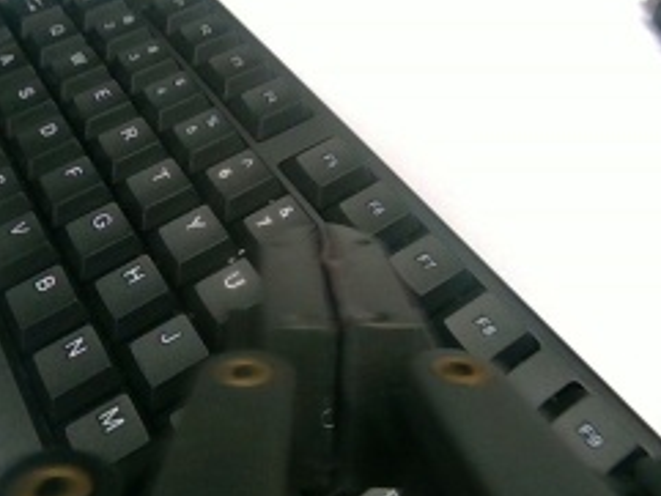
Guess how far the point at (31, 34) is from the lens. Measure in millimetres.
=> 181
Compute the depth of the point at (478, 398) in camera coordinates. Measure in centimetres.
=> 6.7
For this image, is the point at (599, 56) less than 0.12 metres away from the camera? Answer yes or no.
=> no
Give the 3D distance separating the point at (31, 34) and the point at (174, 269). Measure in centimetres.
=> 10.4
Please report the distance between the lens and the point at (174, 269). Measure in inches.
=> 5.5
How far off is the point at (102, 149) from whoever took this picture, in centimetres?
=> 15.6
